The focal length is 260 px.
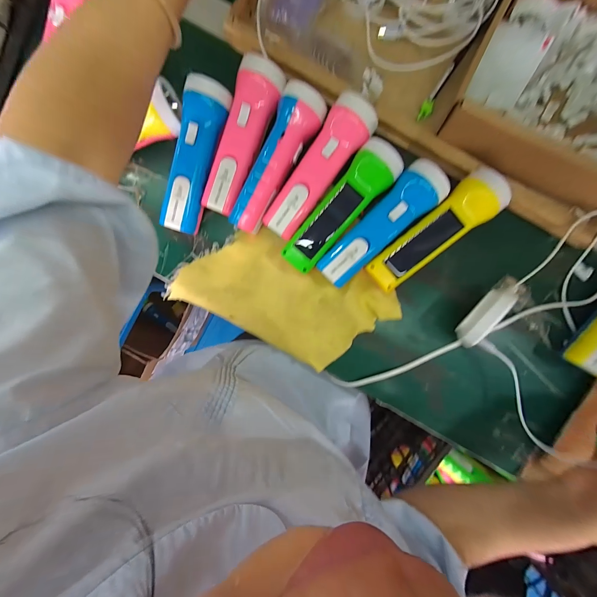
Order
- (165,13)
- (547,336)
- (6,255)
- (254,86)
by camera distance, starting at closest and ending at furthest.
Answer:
1. (6,255)
2. (165,13)
3. (254,86)
4. (547,336)

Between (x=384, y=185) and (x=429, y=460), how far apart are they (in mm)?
453

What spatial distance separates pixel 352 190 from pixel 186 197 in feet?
0.629

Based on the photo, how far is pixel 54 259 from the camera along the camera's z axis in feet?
0.509

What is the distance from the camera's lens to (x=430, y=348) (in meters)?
0.336

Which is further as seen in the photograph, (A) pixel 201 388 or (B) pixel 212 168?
(B) pixel 212 168

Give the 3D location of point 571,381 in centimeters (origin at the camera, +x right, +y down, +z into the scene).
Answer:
(33.9, 10.3, 32.7)

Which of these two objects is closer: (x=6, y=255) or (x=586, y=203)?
(x=6, y=255)

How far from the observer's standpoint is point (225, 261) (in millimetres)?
339

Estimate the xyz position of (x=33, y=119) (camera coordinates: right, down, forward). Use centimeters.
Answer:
(-17.8, -12.0, 17.8)

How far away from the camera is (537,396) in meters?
0.330

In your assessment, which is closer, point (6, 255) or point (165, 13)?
point (6, 255)

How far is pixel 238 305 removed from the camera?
34.4 cm

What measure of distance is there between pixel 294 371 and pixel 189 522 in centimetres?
30.6

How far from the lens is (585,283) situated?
322 mm

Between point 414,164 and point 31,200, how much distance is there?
32.7cm

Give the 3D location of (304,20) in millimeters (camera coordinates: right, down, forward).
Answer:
(7, -319, 303)

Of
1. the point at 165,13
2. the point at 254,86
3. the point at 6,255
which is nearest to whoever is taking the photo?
the point at 6,255

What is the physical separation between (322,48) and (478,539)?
22.96 inches

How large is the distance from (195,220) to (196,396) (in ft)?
0.691

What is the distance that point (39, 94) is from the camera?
17.8 cm

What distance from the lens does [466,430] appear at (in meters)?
0.347

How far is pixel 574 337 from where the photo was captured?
0.323 meters
